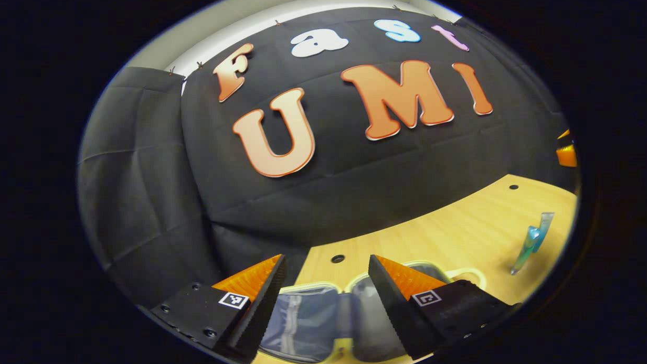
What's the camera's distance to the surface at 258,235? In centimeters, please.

The range from the camera to the surface at 258,235 is 51.3 cm.

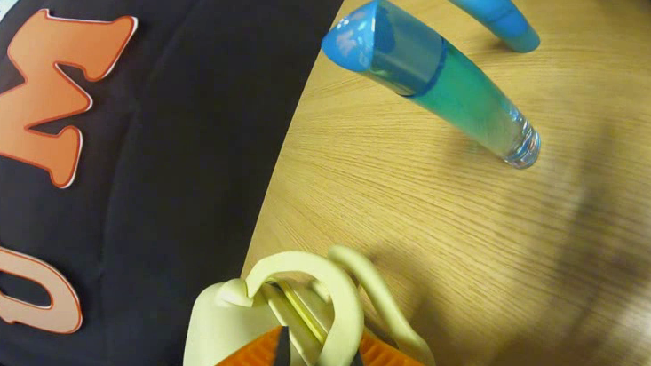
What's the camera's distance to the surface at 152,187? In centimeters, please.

The range from the camera to the surface at 152,187 is 46.7 cm.

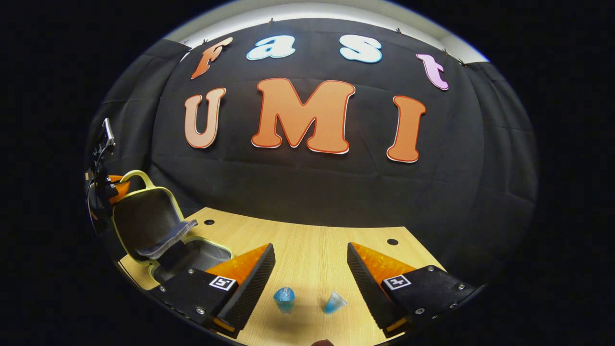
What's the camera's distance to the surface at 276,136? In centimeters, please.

The range from the camera to the surface at 276,136 is 52.4 cm.

